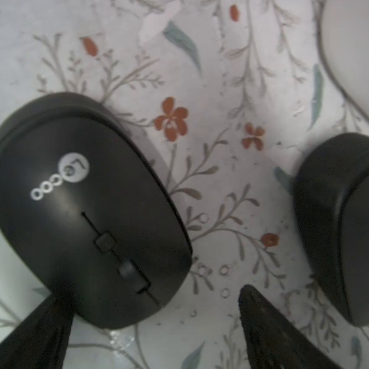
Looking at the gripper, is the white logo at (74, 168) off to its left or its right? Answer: left
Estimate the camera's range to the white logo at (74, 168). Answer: 7.0 cm
